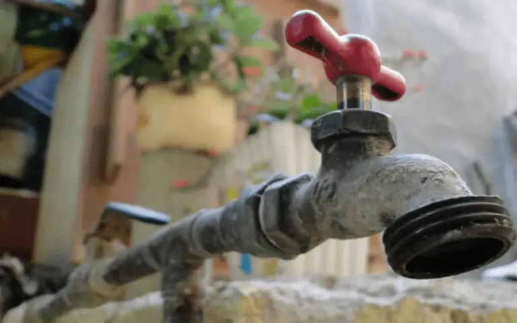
straight-line distance the red faucet handle at (343,54) to the hex nut on faucet at (353,125):
0.022 m
the hex nut on faucet at (353,125) depth (from camera):
0.246 m
camera proximity the spot at (134,266) vs the outdoor faucet at (376,175):
the outdoor faucet at (376,175)
the spot at (334,122) vs the spot at (196,242) closest:
the spot at (334,122)
the red faucet handle at (343,54) depth value:
0.252 m
